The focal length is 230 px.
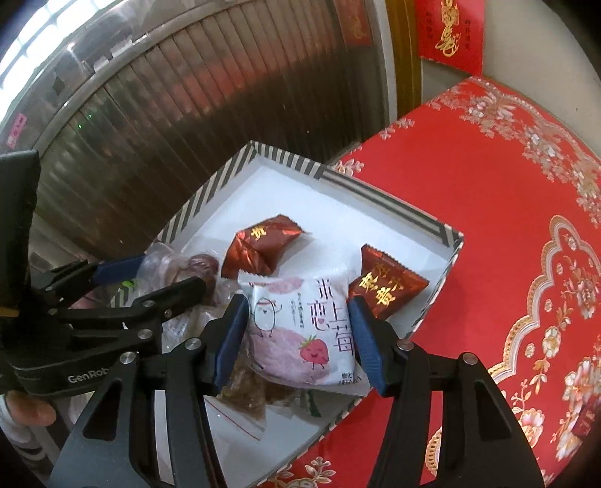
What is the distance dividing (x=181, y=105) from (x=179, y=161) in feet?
0.29

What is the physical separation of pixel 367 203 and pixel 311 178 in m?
0.06

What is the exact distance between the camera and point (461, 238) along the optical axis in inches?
4.71

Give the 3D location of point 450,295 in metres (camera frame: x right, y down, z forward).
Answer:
(0.111, 0.036, 0.140)

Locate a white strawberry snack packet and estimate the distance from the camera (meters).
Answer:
(301, 331), 0.106 meters

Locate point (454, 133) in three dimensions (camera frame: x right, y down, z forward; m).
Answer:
(0.188, -0.134, 0.206)

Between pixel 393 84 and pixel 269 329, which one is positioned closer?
pixel 269 329

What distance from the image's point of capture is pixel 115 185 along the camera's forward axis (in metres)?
0.25

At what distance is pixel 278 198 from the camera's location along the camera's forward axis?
223 millimetres

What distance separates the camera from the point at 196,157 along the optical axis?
31.7 centimetres

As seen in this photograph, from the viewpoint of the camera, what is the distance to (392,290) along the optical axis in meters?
0.13

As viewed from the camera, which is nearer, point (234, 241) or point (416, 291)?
point (416, 291)

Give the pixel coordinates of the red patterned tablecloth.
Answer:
(506, 225)

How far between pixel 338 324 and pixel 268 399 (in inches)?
2.42

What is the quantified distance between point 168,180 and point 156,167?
3.2 centimetres

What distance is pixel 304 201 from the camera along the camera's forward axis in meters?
0.21

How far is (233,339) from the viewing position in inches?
3.45

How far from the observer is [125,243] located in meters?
0.31

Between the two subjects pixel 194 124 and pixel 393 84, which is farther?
pixel 393 84
